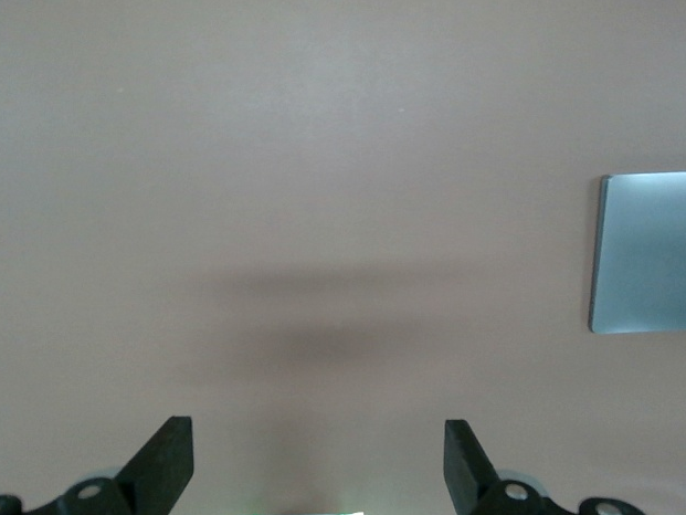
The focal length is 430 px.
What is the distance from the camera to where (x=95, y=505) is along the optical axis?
9.8cm

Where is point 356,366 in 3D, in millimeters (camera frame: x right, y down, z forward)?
(18, 147, 574)

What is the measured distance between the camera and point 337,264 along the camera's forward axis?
1.787ft

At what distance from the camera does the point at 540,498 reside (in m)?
0.098

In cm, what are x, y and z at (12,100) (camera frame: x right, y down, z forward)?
(-38.2, -18.2, 49.8)

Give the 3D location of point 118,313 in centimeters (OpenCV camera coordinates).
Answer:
(-29.1, 7.3, 55.4)

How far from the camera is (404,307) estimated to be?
0.558m

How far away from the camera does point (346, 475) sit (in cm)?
61.0

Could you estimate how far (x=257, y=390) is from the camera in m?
0.580

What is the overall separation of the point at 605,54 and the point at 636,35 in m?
0.038

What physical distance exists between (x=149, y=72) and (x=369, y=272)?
349 millimetres

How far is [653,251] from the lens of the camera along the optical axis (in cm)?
54.3

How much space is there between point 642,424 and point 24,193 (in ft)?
2.881

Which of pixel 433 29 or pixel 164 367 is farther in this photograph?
pixel 164 367

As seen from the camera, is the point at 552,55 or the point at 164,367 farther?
the point at 164,367

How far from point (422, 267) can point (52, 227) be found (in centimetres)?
46.4

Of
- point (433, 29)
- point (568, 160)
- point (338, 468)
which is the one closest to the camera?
point (433, 29)

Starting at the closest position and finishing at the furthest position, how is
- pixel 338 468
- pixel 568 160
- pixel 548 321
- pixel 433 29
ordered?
pixel 433 29
pixel 568 160
pixel 548 321
pixel 338 468

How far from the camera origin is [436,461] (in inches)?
23.91

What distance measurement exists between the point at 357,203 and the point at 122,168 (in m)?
0.286

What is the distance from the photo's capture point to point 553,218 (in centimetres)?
53.6

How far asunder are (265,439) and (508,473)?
35.4cm

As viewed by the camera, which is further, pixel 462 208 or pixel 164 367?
pixel 164 367
